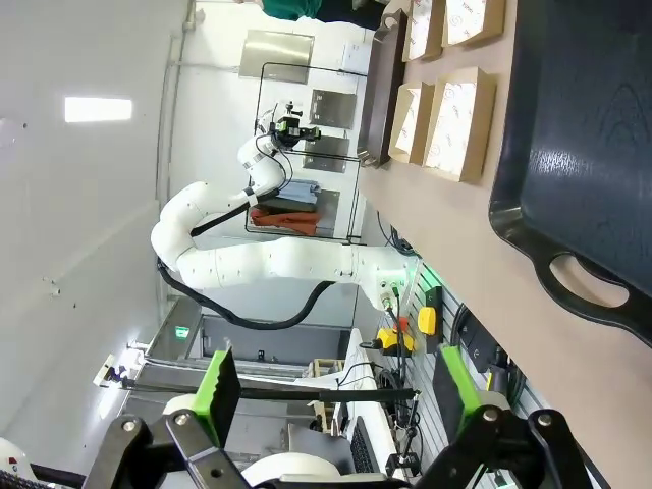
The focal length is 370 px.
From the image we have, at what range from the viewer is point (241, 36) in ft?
13.464

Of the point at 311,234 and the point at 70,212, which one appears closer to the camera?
the point at 70,212

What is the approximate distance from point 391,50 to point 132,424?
2.930 ft

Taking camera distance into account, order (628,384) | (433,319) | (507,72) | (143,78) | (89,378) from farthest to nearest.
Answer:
(143,78) > (89,378) > (433,319) > (507,72) > (628,384)

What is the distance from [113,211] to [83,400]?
5.711 ft

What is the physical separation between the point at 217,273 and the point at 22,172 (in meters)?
1.800

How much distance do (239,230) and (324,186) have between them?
47.92 inches

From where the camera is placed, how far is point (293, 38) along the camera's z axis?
13.687 ft

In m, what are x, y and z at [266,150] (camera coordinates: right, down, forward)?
(-0.187, -0.319, 1.110)

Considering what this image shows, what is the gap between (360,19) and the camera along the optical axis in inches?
106.72

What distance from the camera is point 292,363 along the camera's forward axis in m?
4.810

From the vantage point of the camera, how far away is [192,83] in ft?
13.691

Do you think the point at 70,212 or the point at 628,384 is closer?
the point at 628,384

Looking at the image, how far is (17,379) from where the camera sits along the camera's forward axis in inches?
65.18

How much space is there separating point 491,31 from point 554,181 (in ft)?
0.762

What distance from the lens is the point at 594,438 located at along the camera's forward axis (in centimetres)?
19.8

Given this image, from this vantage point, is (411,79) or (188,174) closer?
(411,79)

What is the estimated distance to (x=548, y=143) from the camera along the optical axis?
28.6 cm

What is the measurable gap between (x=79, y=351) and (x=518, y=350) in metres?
3.183

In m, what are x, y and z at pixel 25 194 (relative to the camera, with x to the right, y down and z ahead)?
(-1.878, -0.368, 1.744)

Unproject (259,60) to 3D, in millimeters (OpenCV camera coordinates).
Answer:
(-852, -2434, 4201)

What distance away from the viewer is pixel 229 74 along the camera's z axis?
13.799 feet

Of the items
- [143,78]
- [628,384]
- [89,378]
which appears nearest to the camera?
[628,384]
